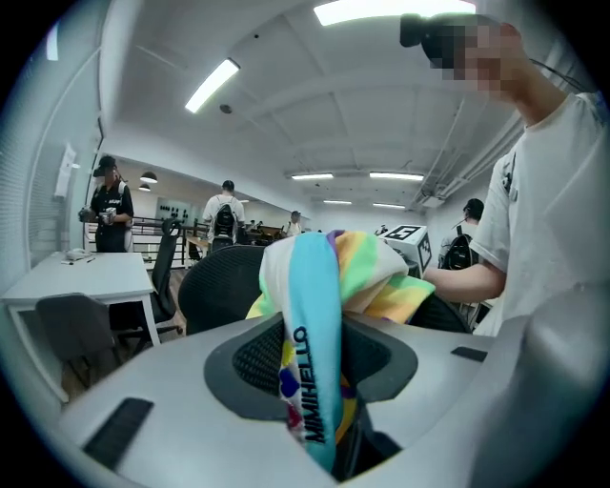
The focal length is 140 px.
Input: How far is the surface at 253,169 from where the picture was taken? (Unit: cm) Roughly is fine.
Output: About 397cm from the camera.
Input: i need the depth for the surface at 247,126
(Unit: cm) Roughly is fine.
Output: The depth is 282cm.
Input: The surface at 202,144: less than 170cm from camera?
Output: nope
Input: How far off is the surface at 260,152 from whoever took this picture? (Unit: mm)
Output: Somewhere near 3995mm.
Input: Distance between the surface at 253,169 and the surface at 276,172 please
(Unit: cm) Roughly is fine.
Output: 110cm
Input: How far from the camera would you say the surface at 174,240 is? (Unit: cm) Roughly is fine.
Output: That's 89cm.
